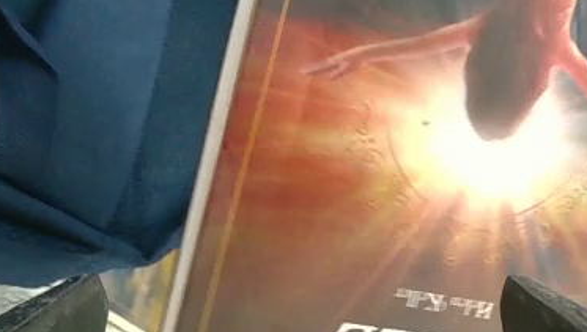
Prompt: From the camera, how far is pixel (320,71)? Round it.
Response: The depth is 6 inches.

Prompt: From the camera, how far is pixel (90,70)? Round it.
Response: The depth is 11 inches.

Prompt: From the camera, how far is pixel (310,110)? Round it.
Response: The depth is 6 inches.

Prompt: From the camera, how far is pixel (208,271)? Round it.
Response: The depth is 6 inches.

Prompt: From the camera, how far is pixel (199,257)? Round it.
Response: The depth is 6 inches.

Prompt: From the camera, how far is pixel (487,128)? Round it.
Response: The depth is 7 inches.

